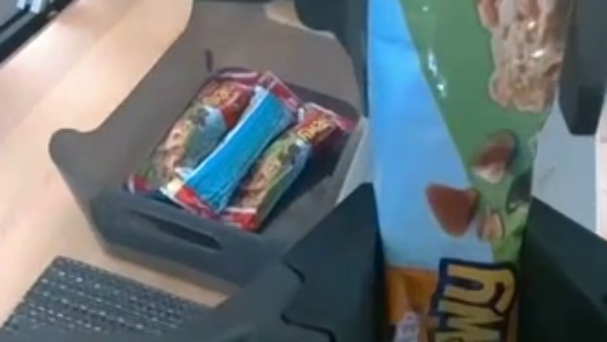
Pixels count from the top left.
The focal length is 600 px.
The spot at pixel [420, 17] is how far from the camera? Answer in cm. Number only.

6.6

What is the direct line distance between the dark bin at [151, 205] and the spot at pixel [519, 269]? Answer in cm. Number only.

23.6

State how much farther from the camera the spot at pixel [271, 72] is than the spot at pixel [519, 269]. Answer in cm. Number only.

33.2

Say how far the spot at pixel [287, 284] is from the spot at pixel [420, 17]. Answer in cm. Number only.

3.4

